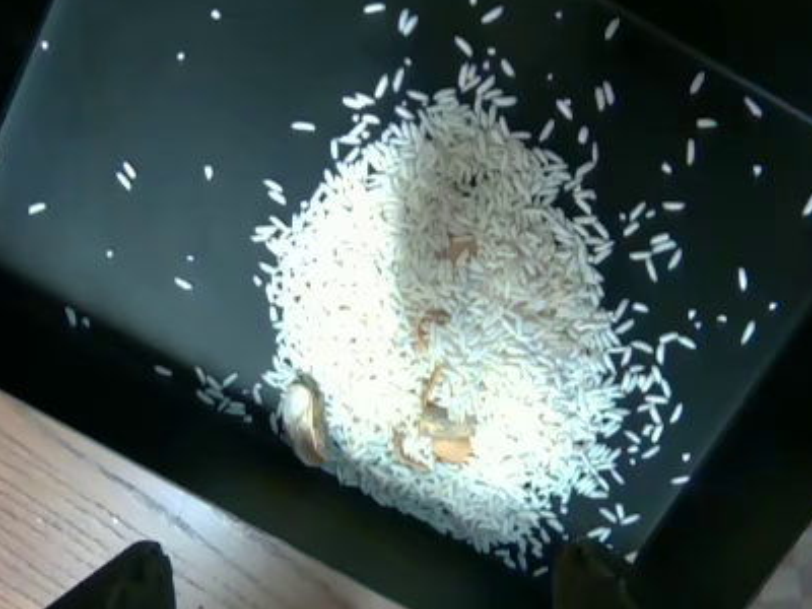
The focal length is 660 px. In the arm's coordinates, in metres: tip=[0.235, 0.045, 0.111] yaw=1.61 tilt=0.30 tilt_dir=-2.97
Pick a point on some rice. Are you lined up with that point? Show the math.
Rice: at (445, 342)
Spot straight below the gripper: (370, 392)
Gap right in the image ~ 0.023 m
Gap up in the image ~ 0.017 m
Image right, in the arm's axes = (cos(yaw), sin(yaw)) = (cos(1.61), sin(1.61)) = (-0.039, 0.999)
Image up, in the arm's axes = (-sin(yaw), cos(yaw)) = (-0.999, -0.039)
Move = gap right * image right + gap up * image up = 0.023 * (-0.039, 0.999) + 0.017 * (-0.999, -0.039) = (-0.018, 0.022) m
Goal = tip + move = (0.235, 0.045) + (-0.018, 0.022) = (0.217, 0.067) m
Distance to move = sqrt((-0.018)**2 + 0.022**2) = 0.028 m
Lined up (within 0.02 m)? 0.028 >= 0.02, so no
